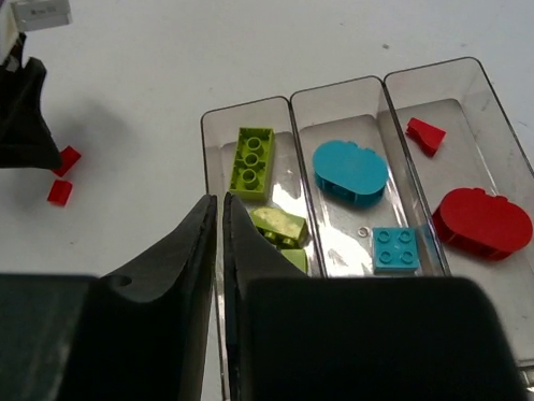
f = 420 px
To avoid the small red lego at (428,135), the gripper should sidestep left.
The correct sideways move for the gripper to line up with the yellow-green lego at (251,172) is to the right.
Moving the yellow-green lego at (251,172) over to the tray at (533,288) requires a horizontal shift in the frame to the right.
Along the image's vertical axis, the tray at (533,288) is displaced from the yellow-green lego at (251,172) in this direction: down.
